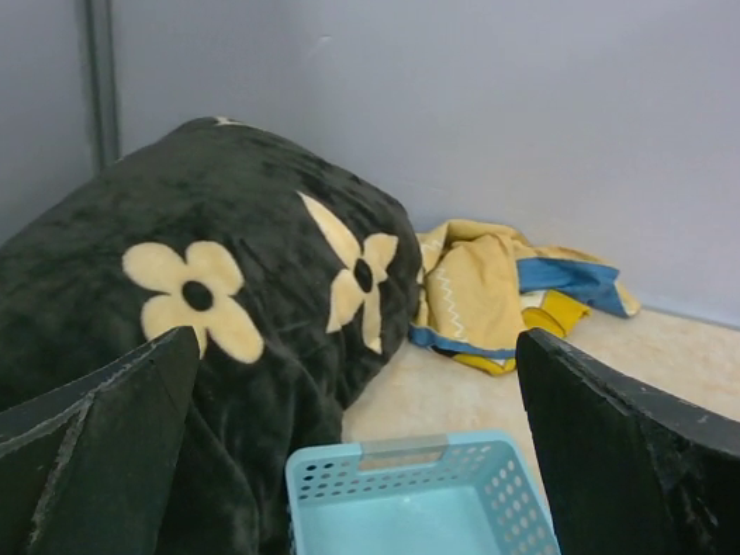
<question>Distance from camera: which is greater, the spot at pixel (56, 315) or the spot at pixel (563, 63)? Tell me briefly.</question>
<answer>The spot at pixel (563, 63) is the farther one.</answer>
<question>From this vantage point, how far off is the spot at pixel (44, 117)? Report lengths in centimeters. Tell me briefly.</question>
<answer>Roughly 58.7 centimetres.</answer>
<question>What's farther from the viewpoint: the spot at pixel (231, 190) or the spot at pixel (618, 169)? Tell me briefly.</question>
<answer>The spot at pixel (618, 169) is the farther one.</answer>
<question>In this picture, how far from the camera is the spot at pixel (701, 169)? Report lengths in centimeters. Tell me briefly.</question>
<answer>73.0 centimetres from the camera.</answer>
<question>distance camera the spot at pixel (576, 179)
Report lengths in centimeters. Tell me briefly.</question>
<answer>The spot at pixel (576, 179) sits about 75.1 centimetres away.</answer>
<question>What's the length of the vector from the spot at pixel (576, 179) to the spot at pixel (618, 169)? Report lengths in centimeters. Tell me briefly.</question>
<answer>I get 5.4 centimetres.</answer>
